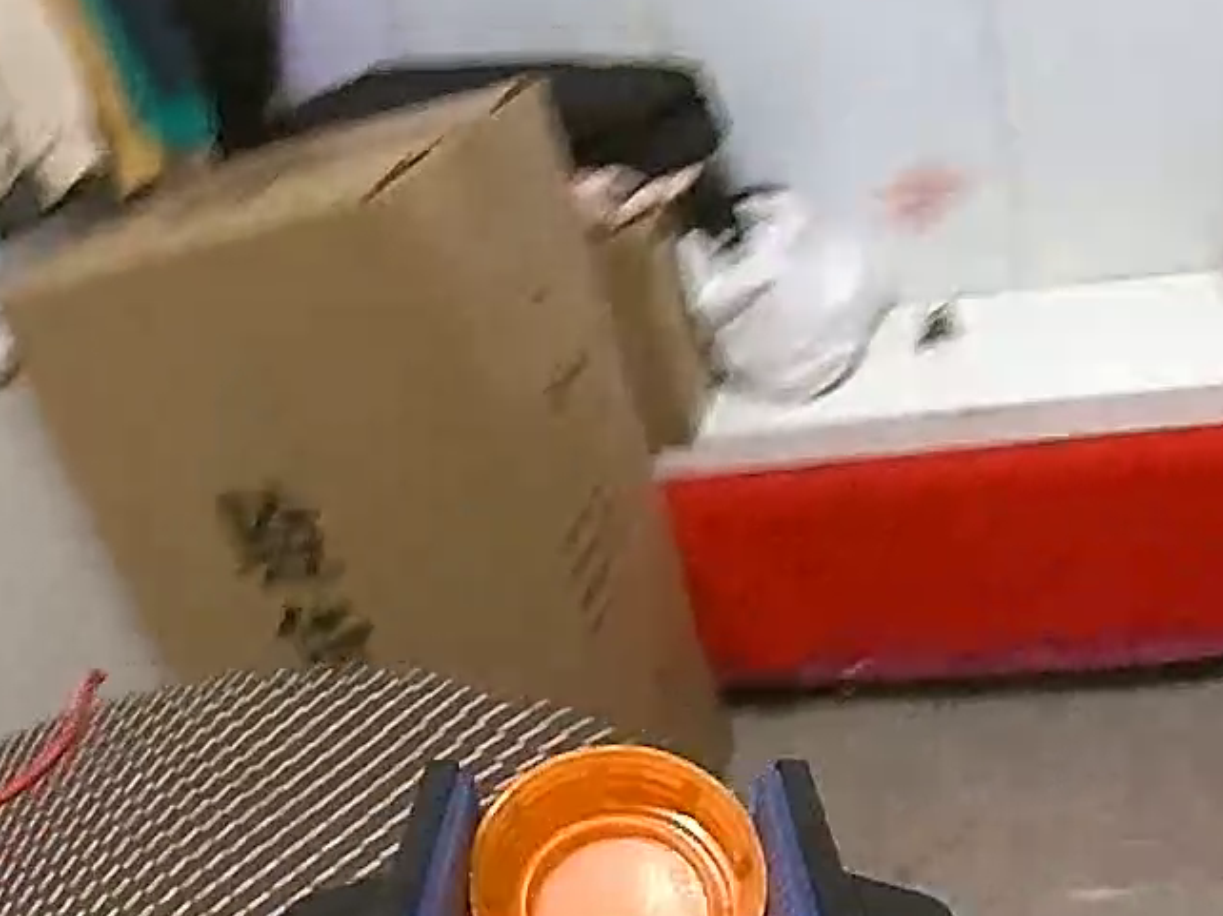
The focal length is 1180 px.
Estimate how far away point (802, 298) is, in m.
1.285
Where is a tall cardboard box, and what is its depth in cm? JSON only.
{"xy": [330, 379], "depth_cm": 88.6}
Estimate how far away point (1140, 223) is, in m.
1.323
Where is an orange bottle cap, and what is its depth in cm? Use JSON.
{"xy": [616, 871], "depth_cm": 12.0}
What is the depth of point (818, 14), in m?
1.304
